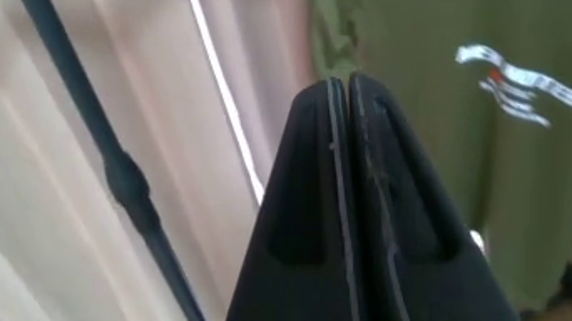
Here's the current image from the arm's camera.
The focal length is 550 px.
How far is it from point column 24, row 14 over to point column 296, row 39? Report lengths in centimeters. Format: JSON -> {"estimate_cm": 36.7}
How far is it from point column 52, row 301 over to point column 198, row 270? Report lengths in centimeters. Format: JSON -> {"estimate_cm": 27.6}
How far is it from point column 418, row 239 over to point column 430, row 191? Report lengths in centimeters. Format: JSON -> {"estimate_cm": 1.0}
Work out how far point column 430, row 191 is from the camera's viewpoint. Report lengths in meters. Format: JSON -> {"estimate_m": 0.096}
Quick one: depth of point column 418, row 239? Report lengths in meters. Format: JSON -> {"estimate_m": 0.090}
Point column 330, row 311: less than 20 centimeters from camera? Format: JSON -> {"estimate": true}
